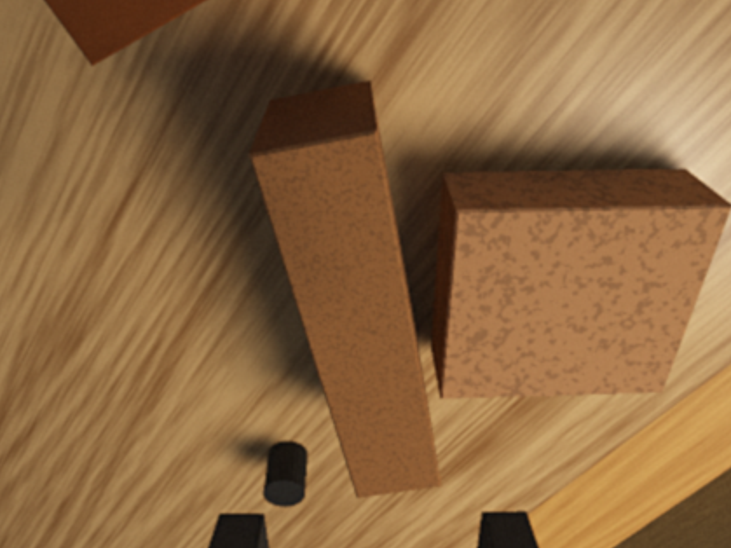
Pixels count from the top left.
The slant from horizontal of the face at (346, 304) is 0°.
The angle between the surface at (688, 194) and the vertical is 0°.
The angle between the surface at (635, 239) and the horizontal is 0°.
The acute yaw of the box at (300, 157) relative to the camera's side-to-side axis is 79°.
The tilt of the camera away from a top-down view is 32°.
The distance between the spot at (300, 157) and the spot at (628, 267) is 11 cm.
